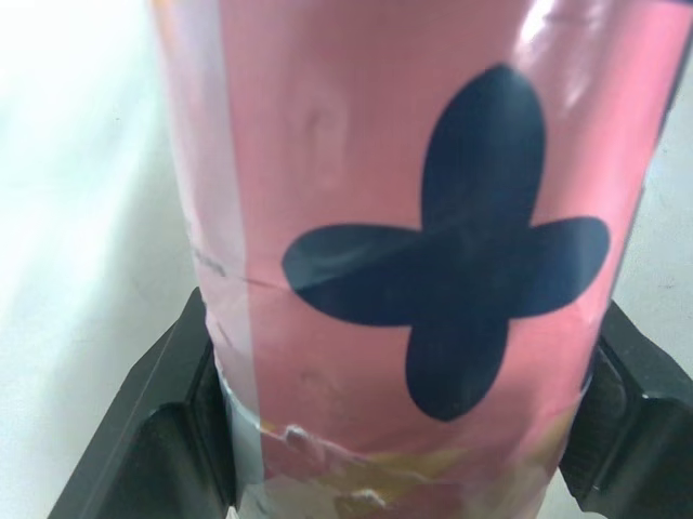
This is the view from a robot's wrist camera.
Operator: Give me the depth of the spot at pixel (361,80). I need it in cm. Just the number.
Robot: 4.4
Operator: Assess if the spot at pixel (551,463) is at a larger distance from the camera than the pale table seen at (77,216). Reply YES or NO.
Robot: NO
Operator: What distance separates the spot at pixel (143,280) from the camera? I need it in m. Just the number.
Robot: 0.132
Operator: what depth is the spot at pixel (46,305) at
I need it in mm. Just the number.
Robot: 135
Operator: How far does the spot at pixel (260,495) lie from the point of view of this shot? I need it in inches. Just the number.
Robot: 2.5
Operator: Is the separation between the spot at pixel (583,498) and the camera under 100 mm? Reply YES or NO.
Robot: YES
